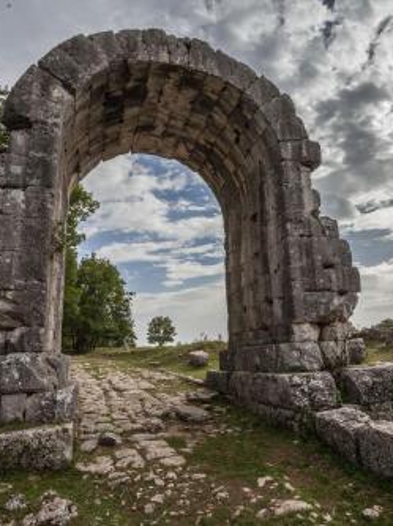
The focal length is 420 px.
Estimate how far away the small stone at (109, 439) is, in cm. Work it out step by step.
Endpoints: (97, 439), (121, 439)
Real size ≈ 28.4 cm
Size in pixels = 121 − 97 = 24 px
Depth = focal length × real size / size in pixels = 420 × 28.4 / 24 = 497.0 cm
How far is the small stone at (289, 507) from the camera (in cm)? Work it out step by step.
Endpoints: (272, 510), (311, 504)
Real size ≈ 31.4 cm
Size in pixels = √((311 − 272)² + (510 − 504)²) = 39 px
Depth = focal length × real size / size in pixels = 420 × 31.4 / 39 = 338.2 cm
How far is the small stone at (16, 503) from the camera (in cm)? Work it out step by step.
Endpoints: (2, 506), (27, 506)
Real size ≈ 19.4 cm
Size in pixels = 27 − 2 = 25 px
Depth = focal length × real size / size in pixels = 420 × 19.4 / 25 = 325.9 cm
